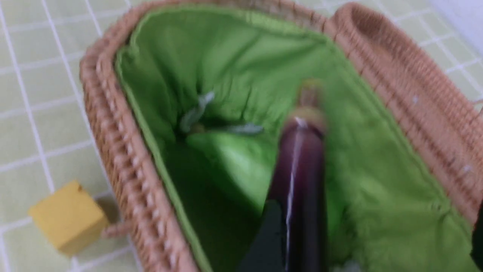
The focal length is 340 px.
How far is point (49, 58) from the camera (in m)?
0.330
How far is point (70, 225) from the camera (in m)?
0.221
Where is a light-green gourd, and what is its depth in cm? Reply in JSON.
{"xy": [234, 163], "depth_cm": 24.6}
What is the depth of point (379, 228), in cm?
23.7
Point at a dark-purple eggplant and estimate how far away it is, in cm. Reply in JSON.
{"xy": [302, 181], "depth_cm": 12.4}
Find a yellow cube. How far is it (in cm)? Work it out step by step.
Position in the image: (68, 217)
Endpoints: (52, 193), (89, 244)
Apparent size = √((89 − 52)² + (244 − 193)²) = 63 px
True size ≈ 4.4 cm
Distance from the camera = focal length × true size ÷ apparent size = 340 × 4.4 ÷ 63 = 23.7 cm
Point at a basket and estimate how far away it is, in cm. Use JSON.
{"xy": [125, 181], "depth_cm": 16.3}
